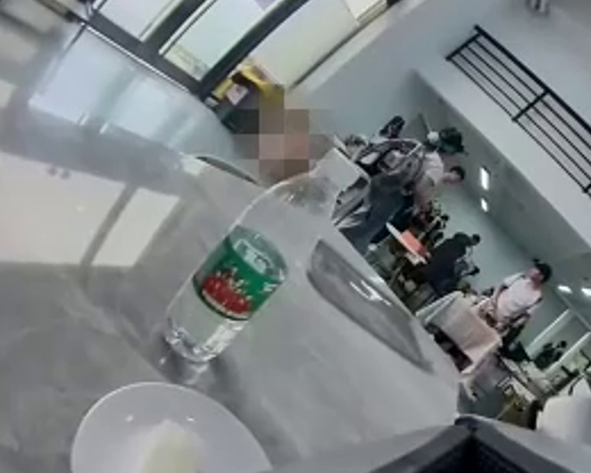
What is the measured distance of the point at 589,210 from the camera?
11.375 ft

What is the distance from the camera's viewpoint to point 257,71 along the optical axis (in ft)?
13.713

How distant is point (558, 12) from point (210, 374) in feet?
21.896

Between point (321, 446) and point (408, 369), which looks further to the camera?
point (408, 369)

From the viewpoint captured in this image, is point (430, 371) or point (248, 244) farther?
point (430, 371)

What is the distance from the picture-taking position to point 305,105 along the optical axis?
14.791 ft

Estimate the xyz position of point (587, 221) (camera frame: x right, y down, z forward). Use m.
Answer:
(3.836, -0.265, 3.474)

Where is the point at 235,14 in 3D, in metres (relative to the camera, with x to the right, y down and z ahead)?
(-0.780, -2.239, 3.519)

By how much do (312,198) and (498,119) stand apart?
5.120m

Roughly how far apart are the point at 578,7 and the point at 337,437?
21.908 feet

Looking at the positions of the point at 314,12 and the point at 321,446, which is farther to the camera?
the point at 314,12

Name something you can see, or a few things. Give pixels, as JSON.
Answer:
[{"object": "plate", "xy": [105, 453]}]

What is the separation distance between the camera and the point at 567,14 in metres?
3.865

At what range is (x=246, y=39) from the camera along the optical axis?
3.790 m

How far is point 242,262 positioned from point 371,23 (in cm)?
484.8

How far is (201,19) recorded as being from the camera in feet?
11.153

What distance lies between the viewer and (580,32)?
3729mm

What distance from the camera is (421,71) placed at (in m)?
4.932
